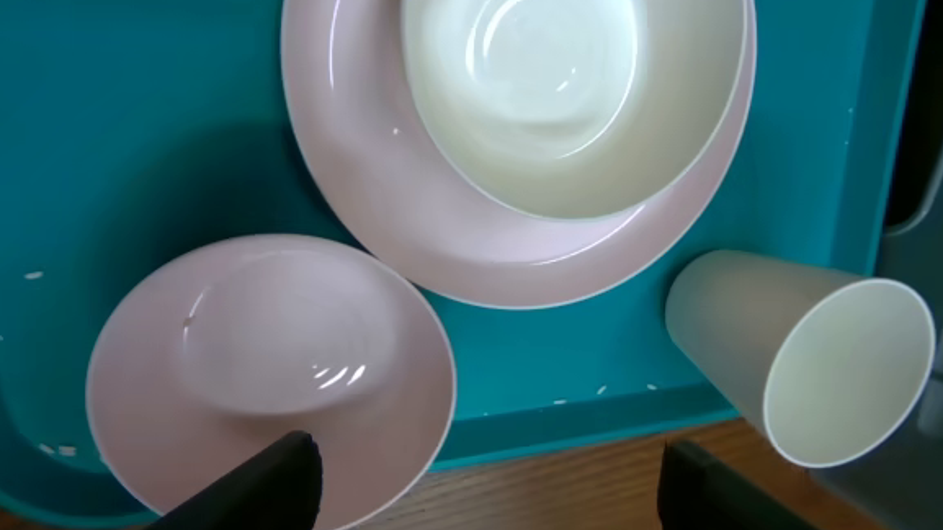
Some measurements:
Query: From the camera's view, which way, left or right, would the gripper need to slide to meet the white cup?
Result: right
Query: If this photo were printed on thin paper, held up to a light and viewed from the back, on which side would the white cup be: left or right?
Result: left
